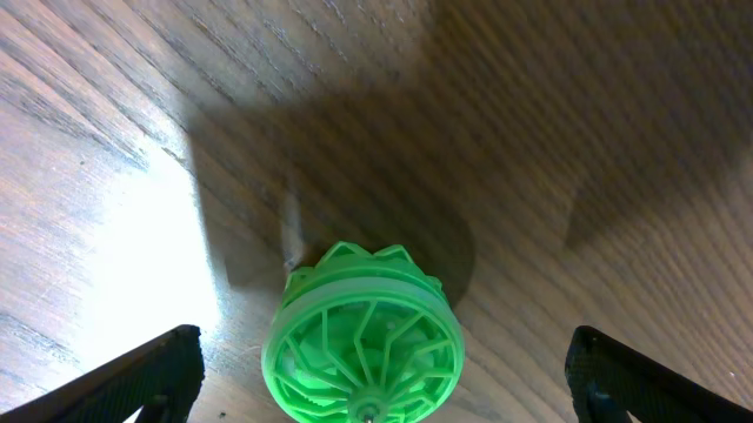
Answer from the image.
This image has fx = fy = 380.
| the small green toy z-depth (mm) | 92 |
